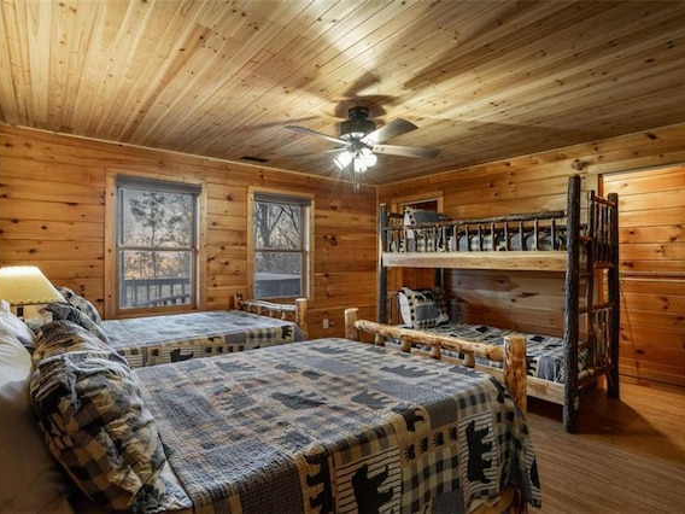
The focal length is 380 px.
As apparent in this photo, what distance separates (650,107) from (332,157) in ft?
9.23

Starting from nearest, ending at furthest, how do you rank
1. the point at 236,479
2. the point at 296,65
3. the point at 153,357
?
1. the point at 236,479
2. the point at 296,65
3. the point at 153,357

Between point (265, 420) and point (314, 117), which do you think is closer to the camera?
point (265, 420)

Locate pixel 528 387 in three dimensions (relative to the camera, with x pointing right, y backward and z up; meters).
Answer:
(1.53, -3.06, -1.07)

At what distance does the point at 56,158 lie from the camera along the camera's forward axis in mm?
3607

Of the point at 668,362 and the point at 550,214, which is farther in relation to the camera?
the point at 668,362

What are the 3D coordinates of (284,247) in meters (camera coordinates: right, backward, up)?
(-0.77, -5.11, 0.12)

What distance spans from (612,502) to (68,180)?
4747 mm

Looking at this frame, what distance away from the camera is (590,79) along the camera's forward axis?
233cm

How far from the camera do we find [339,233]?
214 inches

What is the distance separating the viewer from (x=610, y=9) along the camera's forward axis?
5.55 ft

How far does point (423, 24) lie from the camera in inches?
71.6

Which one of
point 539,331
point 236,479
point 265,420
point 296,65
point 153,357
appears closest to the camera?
point 236,479

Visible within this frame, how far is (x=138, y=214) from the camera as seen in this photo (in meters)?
4.18

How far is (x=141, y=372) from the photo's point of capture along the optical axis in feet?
6.65

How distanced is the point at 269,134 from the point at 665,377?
4589 mm

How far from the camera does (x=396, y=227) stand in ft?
14.0

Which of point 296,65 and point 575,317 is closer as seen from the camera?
point 296,65

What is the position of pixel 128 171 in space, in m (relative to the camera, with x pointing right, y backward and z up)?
(-2.14, -3.92, 0.85)

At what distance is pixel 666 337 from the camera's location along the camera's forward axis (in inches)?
149

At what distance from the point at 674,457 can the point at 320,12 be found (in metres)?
3.31

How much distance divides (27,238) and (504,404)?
4.01 m

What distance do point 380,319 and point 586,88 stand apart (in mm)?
2972
